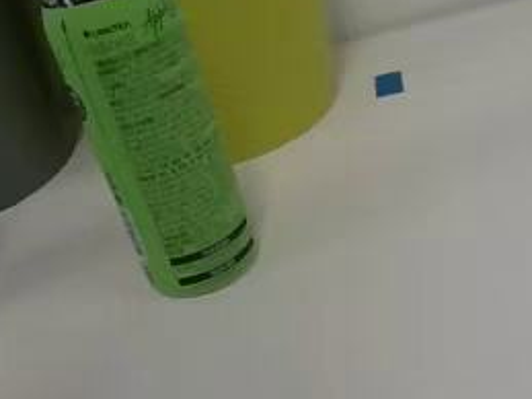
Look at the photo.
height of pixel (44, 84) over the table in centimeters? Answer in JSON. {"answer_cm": 6.2}
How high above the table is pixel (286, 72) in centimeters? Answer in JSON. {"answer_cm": 4.6}
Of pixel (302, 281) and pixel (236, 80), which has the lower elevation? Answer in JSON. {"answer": "pixel (302, 281)"}
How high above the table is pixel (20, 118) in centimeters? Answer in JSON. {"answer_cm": 5.3}
